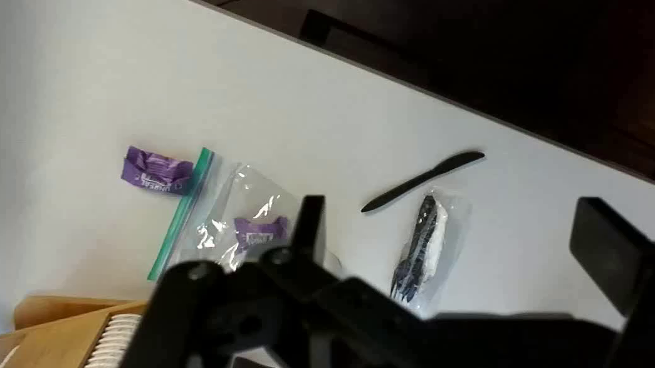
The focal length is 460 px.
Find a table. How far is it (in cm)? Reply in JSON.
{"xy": [238, 96], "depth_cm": 50.0}
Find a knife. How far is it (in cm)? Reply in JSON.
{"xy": [423, 178], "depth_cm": 55.7}
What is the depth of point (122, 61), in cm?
47.5
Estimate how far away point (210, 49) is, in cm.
47.8
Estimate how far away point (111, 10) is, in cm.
45.6
